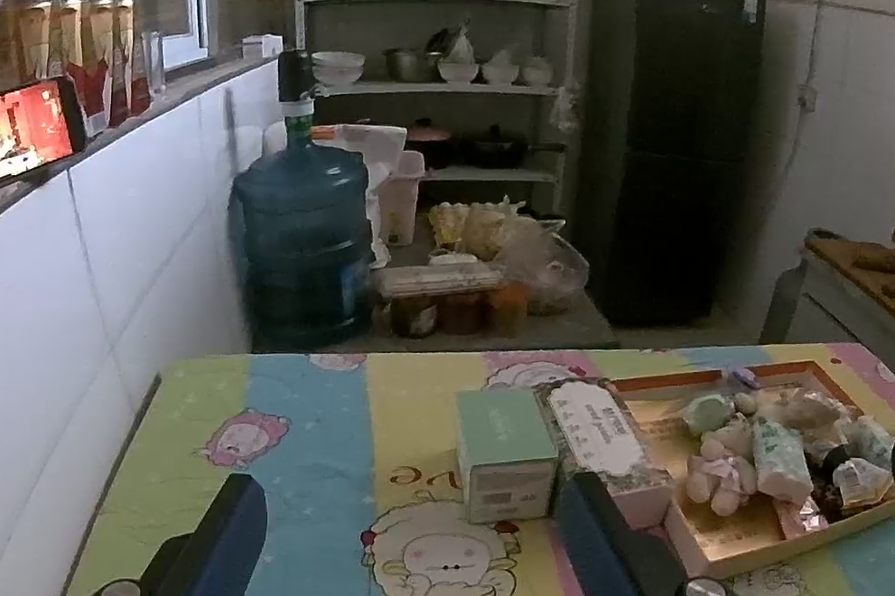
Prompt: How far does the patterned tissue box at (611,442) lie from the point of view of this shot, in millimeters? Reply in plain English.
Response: The patterned tissue box at (611,442) appears at a camera distance of 405 millimeters.

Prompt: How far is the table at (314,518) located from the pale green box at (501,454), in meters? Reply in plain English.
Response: The straight-line distance between the table at (314,518) and the pale green box at (501,454) is 0.156 meters.

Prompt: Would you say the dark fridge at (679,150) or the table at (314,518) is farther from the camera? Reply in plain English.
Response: Comparing how far the dark fridge at (679,150) and the table at (314,518) are from the camera, the farther is the dark fridge.

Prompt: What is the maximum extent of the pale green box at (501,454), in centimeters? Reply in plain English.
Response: The longest visible dimension of the pale green box at (501,454) is 10.6 centimeters.

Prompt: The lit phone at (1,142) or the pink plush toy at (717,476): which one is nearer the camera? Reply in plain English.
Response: Depth-wise, of the lit phone at (1,142) and the pink plush toy at (717,476), the nearer is the lit phone.

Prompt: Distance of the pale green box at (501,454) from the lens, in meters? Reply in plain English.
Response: The z-distance from the camera to the pale green box at (501,454) is 0.388 meters.

